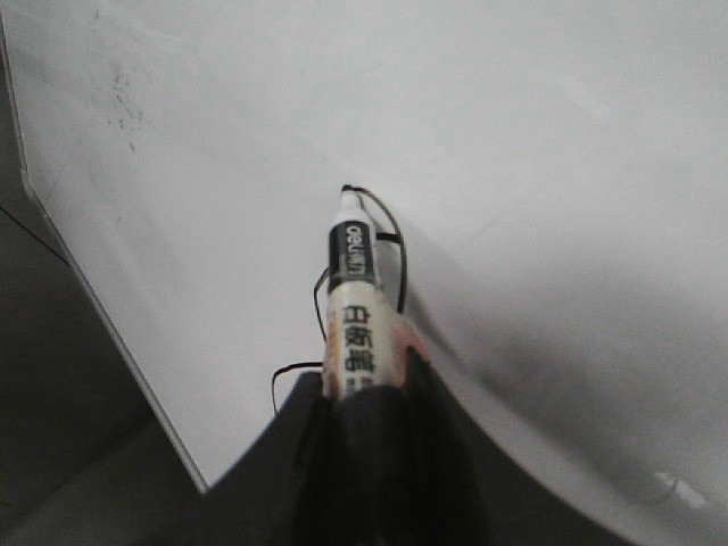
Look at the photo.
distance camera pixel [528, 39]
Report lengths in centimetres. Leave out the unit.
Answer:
13
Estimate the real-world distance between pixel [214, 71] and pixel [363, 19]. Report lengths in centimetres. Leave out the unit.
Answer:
9
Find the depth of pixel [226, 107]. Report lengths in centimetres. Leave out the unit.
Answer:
24
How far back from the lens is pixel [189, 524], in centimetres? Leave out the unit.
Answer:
6
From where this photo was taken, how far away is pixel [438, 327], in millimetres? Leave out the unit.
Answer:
180
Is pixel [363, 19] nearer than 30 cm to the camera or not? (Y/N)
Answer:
Y
